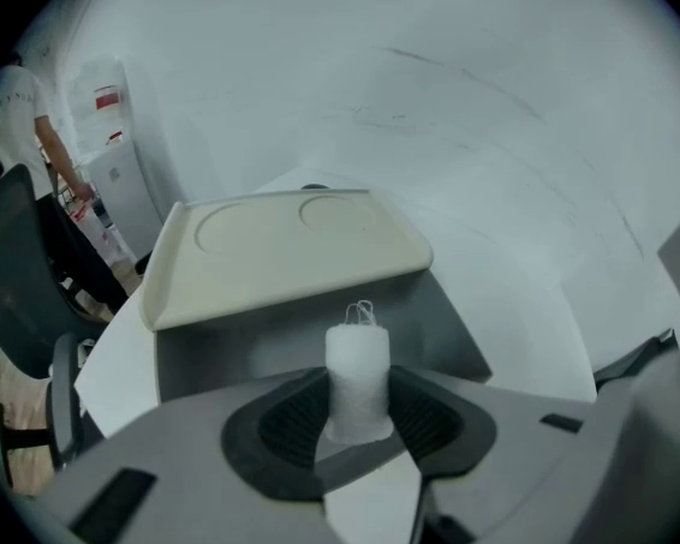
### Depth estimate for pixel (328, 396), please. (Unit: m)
0.101 m

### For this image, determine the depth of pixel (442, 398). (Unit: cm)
6.2 cm

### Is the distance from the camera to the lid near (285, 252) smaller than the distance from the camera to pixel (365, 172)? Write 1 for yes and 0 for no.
1

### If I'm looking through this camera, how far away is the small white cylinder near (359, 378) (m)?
0.097 m

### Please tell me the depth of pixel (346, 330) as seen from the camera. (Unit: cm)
10.6 cm

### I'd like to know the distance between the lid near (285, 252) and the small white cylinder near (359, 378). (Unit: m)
0.105 m

